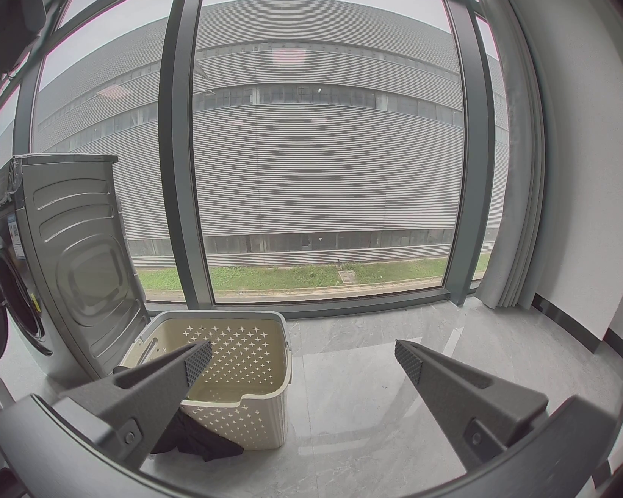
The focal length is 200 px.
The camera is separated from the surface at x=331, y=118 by 72 centimetres.
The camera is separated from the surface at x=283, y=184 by 79 centimetres.
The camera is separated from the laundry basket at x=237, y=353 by 54 centimetres.
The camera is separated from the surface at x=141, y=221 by 74 centimetres.
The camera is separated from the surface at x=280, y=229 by 86 centimetres.
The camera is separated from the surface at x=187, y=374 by 7 centimetres.
